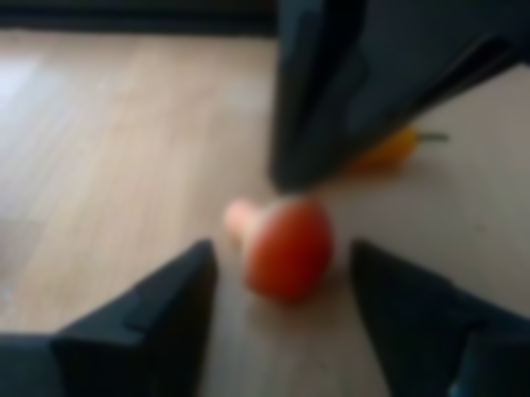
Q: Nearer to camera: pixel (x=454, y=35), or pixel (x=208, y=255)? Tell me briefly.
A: The nearer to the camera, of pixel (x=454, y=35) and pixel (x=208, y=255), is pixel (x=454, y=35).
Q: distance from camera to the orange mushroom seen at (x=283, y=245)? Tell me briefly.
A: The distance between the lens and the orange mushroom seen at (x=283, y=245) is 0.087m.
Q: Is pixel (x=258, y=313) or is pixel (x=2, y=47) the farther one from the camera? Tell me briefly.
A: Checking pixel (x=258, y=313) against pixel (x=2, y=47), the farther from the camera turns out to be pixel (x=2, y=47).
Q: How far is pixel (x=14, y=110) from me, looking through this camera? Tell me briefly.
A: The depth of pixel (x=14, y=110) is 0.153m.
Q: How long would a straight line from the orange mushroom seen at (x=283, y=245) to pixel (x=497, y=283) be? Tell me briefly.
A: The Euclidean distance from the orange mushroom seen at (x=283, y=245) to pixel (x=497, y=283) measures 0.067m.
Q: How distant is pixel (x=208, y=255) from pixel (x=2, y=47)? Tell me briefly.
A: Taking depth into account, pixel (x=2, y=47) and pixel (x=208, y=255) are 0.186m apart.
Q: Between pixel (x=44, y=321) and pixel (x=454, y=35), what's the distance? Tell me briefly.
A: From pixel (x=44, y=321) to pixel (x=454, y=35) it is 0.114m.
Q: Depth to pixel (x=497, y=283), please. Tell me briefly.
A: The camera is separated from pixel (x=497, y=283) by 0.105m.
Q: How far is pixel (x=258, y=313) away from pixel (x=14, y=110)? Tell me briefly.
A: Pixel (x=258, y=313) and pixel (x=14, y=110) sit about 0.141m from each other.
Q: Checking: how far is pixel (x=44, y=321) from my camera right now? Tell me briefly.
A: From the viewpoint of this photo, pixel (x=44, y=321) is 0.095m away.
